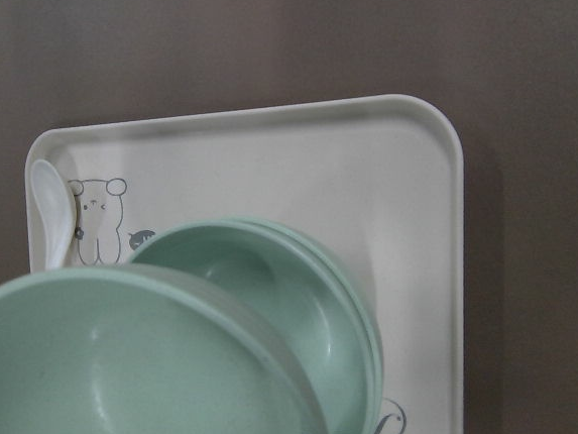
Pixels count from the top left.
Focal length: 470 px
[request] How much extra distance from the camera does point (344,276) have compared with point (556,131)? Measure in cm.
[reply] Point (344,276) is farther by 3.5 centimeters.
